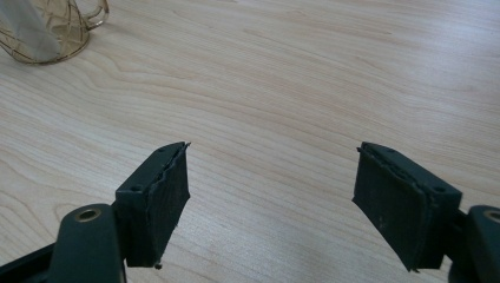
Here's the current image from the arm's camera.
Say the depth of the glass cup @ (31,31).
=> Maybe 20.8 centimeters.
